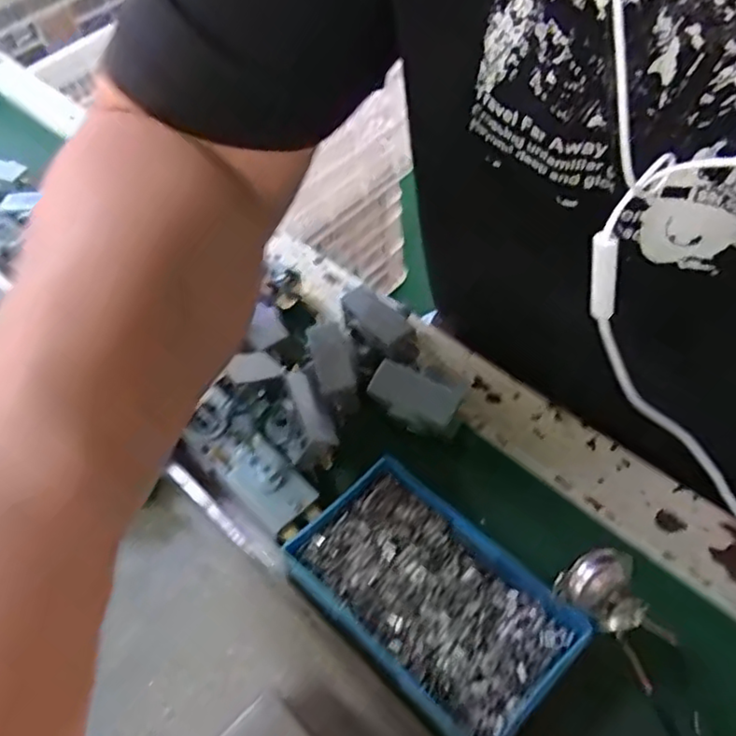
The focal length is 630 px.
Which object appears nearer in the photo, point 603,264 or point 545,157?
point 603,264

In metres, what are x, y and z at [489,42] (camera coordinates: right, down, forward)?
(0.044, -0.118, 0.236)

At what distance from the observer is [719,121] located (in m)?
0.210

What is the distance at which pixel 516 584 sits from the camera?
0.278 meters

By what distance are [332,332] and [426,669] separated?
17.9 cm

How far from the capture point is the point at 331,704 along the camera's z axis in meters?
0.231

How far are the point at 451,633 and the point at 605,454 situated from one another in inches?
4.72

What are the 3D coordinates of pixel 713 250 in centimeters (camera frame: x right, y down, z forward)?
(12.8, -4.3, 24.3)

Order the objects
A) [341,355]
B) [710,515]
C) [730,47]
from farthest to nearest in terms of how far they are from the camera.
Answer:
1. [341,355]
2. [710,515]
3. [730,47]

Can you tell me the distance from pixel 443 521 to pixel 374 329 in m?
0.120

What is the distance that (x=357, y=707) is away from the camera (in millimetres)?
229

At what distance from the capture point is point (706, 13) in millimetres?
191

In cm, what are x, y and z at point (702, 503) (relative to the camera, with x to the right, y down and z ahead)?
(15.4, 6.3, 29.7)

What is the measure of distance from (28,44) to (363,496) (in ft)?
4.198

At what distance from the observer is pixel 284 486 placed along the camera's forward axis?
0.300m

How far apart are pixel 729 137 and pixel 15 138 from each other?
0.645m

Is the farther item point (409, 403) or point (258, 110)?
point (409, 403)

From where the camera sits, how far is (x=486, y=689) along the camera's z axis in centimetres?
25.0

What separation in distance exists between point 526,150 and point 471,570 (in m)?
0.179

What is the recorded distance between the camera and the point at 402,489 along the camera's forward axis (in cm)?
30.0

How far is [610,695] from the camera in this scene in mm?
269

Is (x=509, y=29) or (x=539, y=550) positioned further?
(x=539, y=550)

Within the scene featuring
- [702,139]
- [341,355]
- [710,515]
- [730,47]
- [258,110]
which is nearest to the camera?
[730,47]
